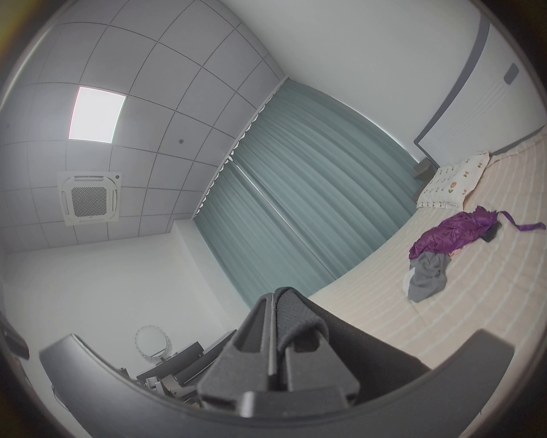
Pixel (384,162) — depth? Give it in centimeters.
Approximately 137.5 centimeters.
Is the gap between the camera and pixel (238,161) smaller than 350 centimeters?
yes
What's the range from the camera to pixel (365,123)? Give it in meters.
Somewhere near 1.411 meters.
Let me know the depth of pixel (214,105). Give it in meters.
Approximately 1.586 meters.
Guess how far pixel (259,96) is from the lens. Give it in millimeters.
Approximately 1886 millimeters.
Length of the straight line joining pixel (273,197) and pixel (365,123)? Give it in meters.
1.559 meters or so.
